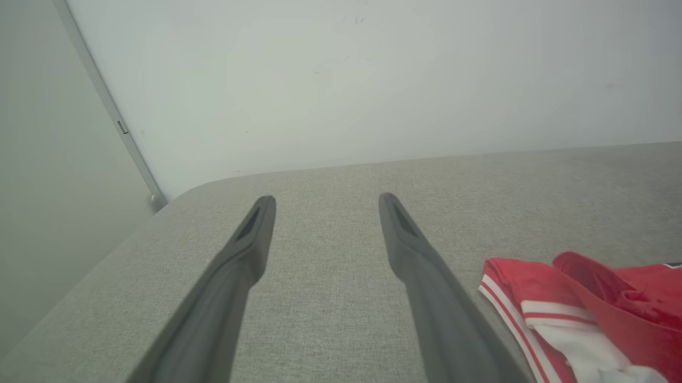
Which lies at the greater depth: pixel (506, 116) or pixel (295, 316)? pixel (506, 116)
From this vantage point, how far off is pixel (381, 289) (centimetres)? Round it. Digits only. 24
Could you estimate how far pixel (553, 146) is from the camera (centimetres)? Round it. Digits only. 63
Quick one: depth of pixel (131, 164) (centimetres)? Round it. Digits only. 75
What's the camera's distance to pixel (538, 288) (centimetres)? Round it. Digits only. 19
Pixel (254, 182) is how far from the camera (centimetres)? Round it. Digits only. 50
